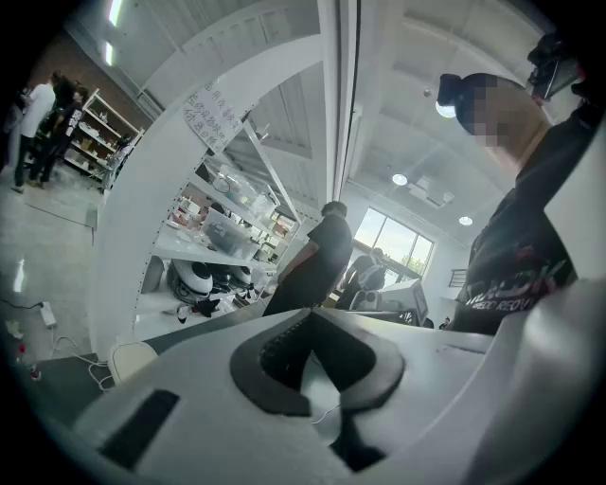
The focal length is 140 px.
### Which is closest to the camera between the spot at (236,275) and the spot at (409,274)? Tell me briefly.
Closer: the spot at (236,275)

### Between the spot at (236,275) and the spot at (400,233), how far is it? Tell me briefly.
I get 16.9 feet.

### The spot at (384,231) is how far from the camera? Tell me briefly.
The depth is 15.4 feet.

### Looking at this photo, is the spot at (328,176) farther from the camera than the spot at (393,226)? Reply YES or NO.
NO

